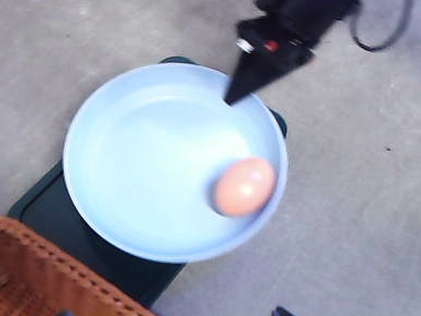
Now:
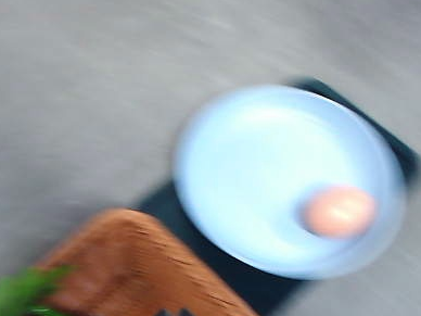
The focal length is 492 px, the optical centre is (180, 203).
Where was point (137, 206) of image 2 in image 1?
[14, 211]
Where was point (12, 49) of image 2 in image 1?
out of view
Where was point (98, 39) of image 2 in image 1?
out of view
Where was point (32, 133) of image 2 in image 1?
out of view
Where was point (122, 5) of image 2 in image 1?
out of view
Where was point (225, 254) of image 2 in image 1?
[108, 245]
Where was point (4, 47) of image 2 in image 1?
out of view
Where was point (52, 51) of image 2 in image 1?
out of view
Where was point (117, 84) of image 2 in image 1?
out of view
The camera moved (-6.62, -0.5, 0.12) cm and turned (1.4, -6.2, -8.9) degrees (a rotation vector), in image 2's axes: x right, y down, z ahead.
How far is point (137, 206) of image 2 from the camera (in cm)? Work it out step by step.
Match in image 1: (14, 211)
Lens distortion: small
With the camera's turn undone = (14, 211) rotated by (-1.4, 6.2, 8.9) degrees = (71, 202)
Disparity in x = 71 - 137 = -66 px
Pixels from centre = 71 - 180 = -109 px
Depth = (focal length * move right - pixels from centre * move ahead) / disparity = (492 * (-6.62) - (-109) * 0.12) / (-66) = (-3257.04 - (-13.08)) / (-66) = -3243.96 / (-66) = 49.2 cm
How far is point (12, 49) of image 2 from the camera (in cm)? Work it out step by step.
Match in image 1: out of view, so can't triangulate
Depth ~ 60.2 cm
